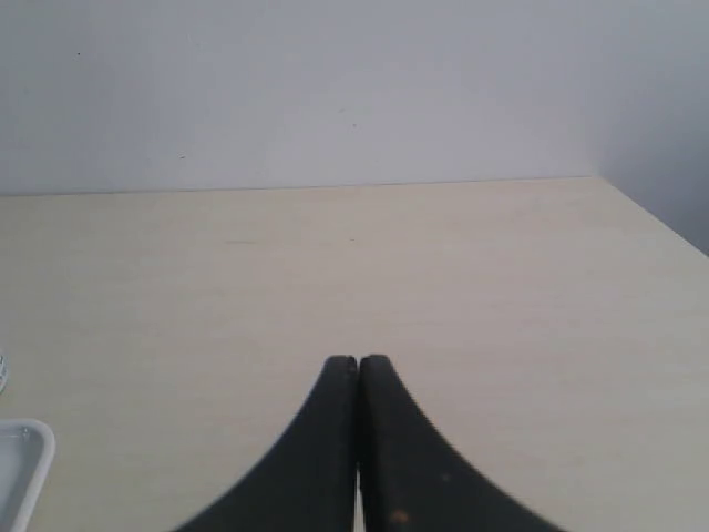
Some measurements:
**Question:** Report the depth value at the spot at pixel 328,177. Report lengths in metres. Answer in a sentence.
**Answer:** The range from the camera to the spot at pixel 328,177 is 0.686 m.

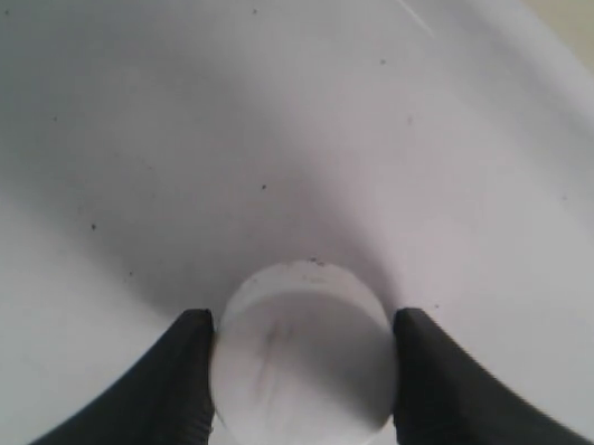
**Question:** Report the depth value at the spot at pixel 58,36. Report lengths in metres. Answer in a sentence.
**Answer:** The range from the camera to the spot at pixel 58,36 is 0.144 m.

